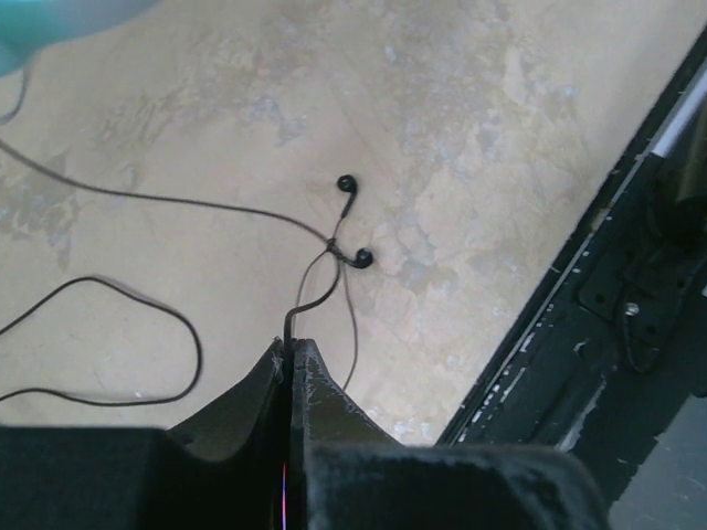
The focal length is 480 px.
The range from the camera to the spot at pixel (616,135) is 39.0 cm.
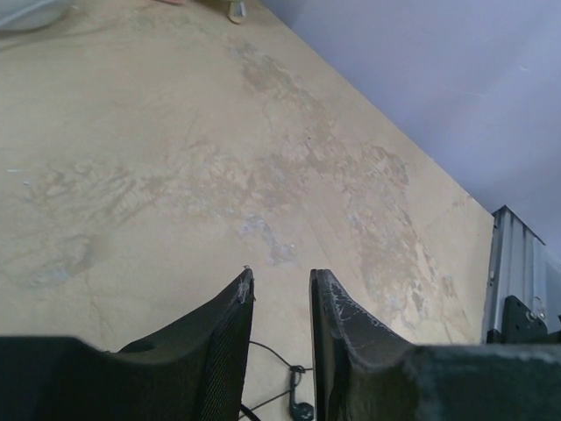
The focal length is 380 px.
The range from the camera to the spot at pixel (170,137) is 35.8 cm.
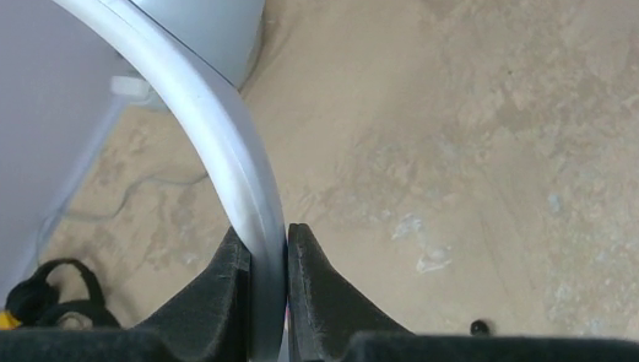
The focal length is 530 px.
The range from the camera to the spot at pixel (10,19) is 57.1 cm.
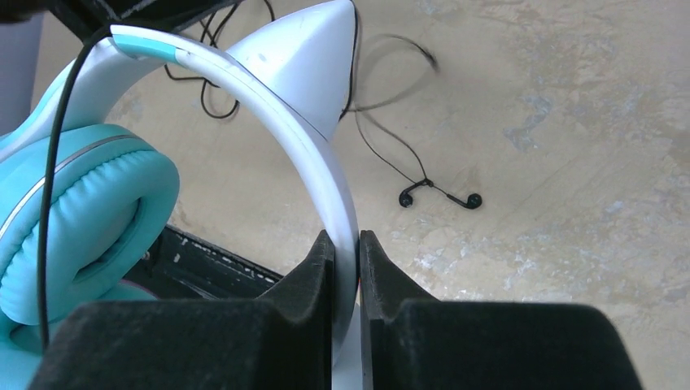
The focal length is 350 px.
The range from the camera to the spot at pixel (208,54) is 11.7 cm.
